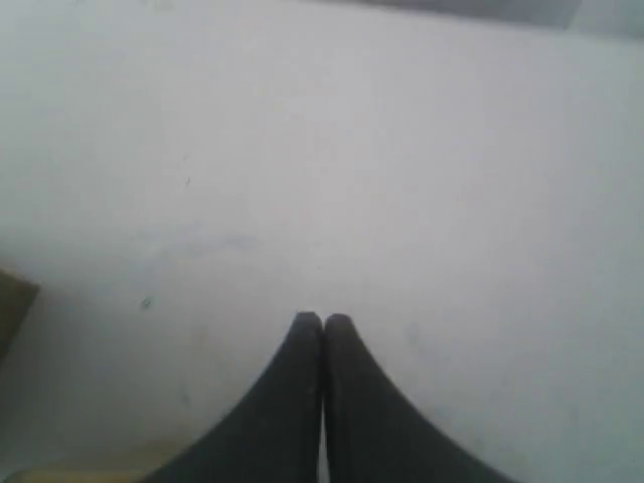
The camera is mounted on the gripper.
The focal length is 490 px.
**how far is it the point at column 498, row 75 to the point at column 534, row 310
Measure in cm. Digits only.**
20.3

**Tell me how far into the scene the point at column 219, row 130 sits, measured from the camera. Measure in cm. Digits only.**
39.8

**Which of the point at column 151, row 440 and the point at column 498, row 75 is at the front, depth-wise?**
point at column 151, row 440

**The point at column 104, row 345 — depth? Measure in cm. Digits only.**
32.9

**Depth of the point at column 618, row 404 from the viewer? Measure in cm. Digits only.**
31.4

